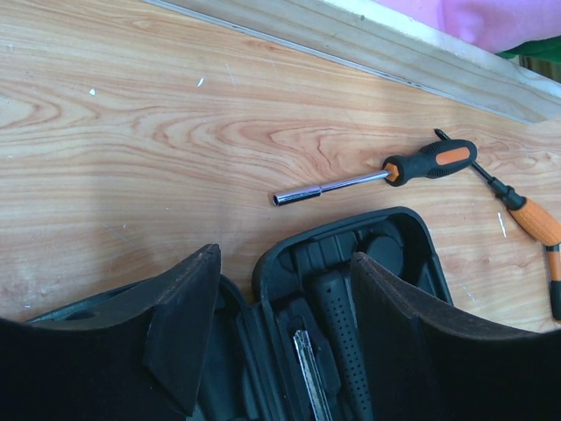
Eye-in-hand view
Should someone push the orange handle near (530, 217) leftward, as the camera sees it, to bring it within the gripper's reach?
yes

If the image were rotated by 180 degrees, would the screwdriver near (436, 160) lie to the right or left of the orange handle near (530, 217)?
right

